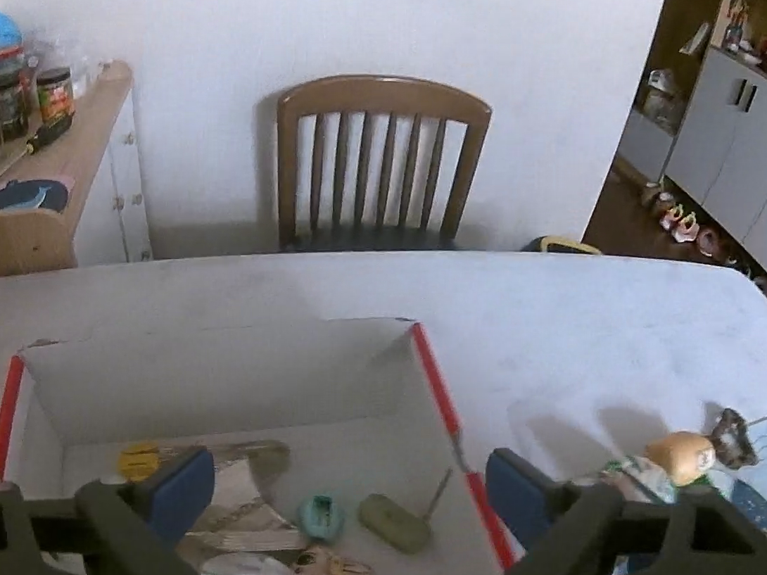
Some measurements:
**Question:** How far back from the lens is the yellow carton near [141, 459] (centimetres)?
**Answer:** about 33.5 cm

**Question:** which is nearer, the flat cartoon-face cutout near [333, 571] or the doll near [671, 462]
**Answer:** the flat cartoon-face cutout

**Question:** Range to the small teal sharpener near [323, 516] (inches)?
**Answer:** about 13.5 in

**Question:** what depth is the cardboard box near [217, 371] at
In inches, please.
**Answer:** about 13.8 in

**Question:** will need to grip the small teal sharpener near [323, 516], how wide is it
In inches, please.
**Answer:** about 1.2 in

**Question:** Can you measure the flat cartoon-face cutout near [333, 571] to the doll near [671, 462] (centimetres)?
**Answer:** about 29.0 cm

